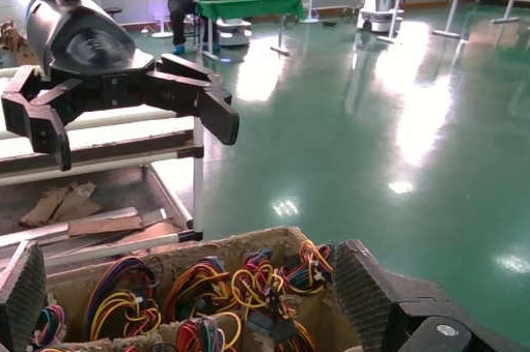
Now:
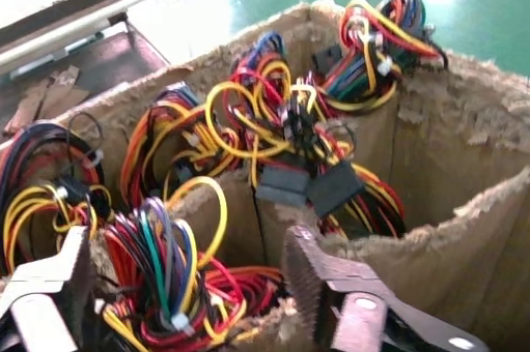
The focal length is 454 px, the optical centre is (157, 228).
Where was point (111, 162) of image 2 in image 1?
[160, 286]
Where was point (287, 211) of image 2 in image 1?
[259, 337]
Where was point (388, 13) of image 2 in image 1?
[322, 252]
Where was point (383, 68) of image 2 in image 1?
[316, 277]
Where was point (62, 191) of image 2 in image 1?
[140, 299]
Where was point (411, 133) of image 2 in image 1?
[328, 310]
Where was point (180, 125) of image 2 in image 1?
[211, 279]
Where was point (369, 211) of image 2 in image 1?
[299, 345]
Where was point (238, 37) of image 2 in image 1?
[247, 234]
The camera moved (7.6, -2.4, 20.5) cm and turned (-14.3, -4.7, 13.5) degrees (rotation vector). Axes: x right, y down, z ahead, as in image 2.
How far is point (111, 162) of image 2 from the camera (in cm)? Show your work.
Match in image 1: (160, 286)
Lens distortion: small
Without the rotation = (160, 286) rotated by (14.3, 4.7, -13.5) degrees = (197, 166)
Disparity in x = 197 - 111 = 86 px
Pixels from centre = 197 - 157 = 40 px
Depth = (focal length * move right - pixels from centre * move ahead) / disparity = (454 * 7.6 - 40 * 20.5) / 86 = (3450.4 - 820) / 86 = 2630.4 / 86 = 30.6 cm
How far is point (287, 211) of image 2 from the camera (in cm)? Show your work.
Match in image 1: (259, 337)
Lens distortion: small
Without the rotation = (259, 337) rotated by (14.3, 4.7, -13.5) degrees = (306, 193)
Disparity in x = 306 - 287 = 19 px
Pixels from centre = 306 - 157 = 149 px
Depth = (focal length * move right - pixels from centre * move ahead) / disparity = (454 * 7.6 - 149 * 20.5) / 19 = (3450.4 - 3054.5) / 19 = 395.9 / 19 = 20.8 cm
